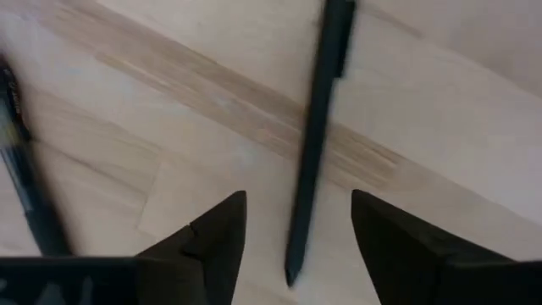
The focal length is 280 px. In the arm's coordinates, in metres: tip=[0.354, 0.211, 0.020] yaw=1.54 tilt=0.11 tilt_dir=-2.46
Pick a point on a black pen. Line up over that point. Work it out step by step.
Black pen: pixel (315, 136)
Spot straight below the gripper: (298, 188)
Gap right in the image ≈ 0.006 m
Gap up in the image ≈ 0.023 m
Image right, in the arm's axes = (cos(yaw), sin(yaw)) = (cos(1.54), sin(1.54)) = (0.031, 1.000)
Image up, in the arm's axes = (-sin(yaw), cos(yaw)) = (-1.000, 0.031)
Move = gap right × image right + gap up × image up = 0.006 × (0.031, 1.000) + 0.023 × (-1.000, 0.031) = (-0.023, 0.007) m
Goal = tip + move = (0.354, 0.211) + (-0.023, 0.007) = (0.331, 0.218) m
Length of the move = √((-0.023)² + 0.007²) = 0.024 m
Lined up already (within 0.02 m)? 0.024 ≥ 0.02, so no
